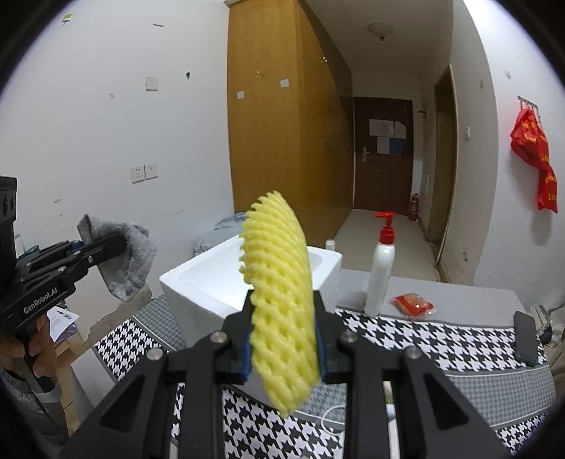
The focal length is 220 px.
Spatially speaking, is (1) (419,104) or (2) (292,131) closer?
(2) (292,131)

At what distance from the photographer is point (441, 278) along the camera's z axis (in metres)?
1.588

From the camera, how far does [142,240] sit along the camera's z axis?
0.161 m

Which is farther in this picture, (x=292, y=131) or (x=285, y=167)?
(x=285, y=167)

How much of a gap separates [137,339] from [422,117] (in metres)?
4.075

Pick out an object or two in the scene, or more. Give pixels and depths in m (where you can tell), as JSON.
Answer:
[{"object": "dark phone", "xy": [526, 339]}, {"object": "red packet", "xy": [411, 304], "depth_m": 0.365}, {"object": "box", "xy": [205, 286], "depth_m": 0.291}, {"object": "yellow foam net", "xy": [283, 300]}, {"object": "houndstooth cloth", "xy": [441, 343], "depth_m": 0.282}, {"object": "white pump bottle", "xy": [379, 268], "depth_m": 0.340}]

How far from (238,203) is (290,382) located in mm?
1725

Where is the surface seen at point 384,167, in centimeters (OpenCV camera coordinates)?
(173.7, -125.2, 328.6)

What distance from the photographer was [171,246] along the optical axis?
4.021 ft

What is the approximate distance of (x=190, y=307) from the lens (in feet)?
0.684

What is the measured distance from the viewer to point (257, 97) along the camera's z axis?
129.2 cm

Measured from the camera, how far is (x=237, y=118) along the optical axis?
1.422 metres

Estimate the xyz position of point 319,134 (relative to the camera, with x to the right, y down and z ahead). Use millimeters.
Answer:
(304, -885, 1638)

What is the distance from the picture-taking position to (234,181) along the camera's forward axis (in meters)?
1.651

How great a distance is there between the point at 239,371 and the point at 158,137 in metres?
1.314

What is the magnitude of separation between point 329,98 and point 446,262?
1.948 meters

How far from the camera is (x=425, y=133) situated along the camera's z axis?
248.2 cm

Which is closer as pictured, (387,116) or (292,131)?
(292,131)
